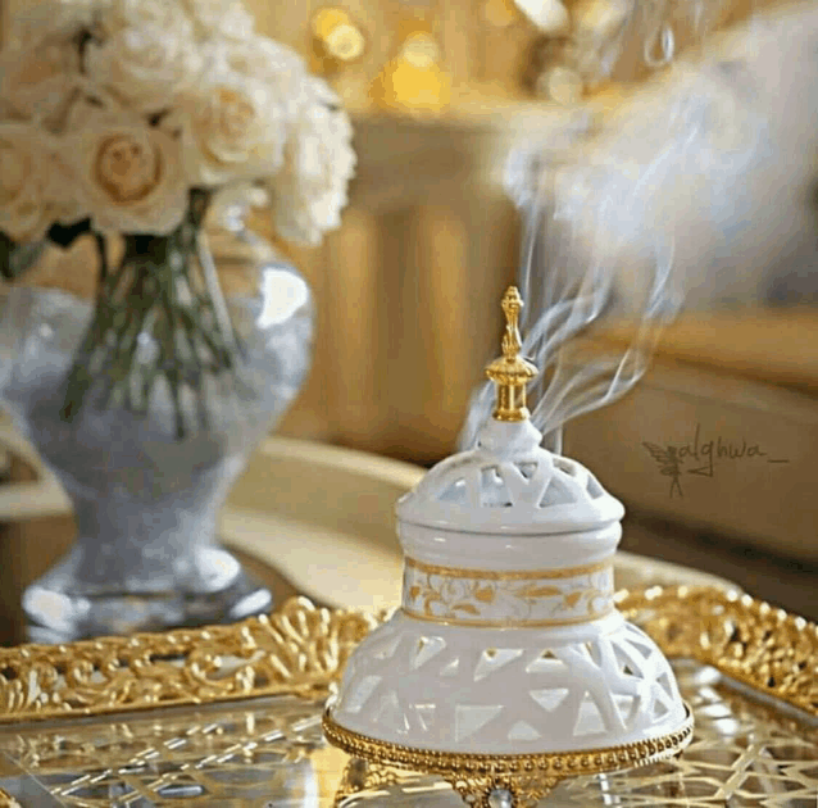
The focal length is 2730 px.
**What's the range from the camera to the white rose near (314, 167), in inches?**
~56.1 in.

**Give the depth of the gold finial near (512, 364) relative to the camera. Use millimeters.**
~940 mm.

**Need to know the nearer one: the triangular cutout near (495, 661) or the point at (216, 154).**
The triangular cutout near (495, 661).

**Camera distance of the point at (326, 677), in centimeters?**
~118.0 cm.

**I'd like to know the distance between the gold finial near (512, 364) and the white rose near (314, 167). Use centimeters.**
~50.4 cm.

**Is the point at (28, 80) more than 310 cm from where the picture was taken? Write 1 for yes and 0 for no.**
0

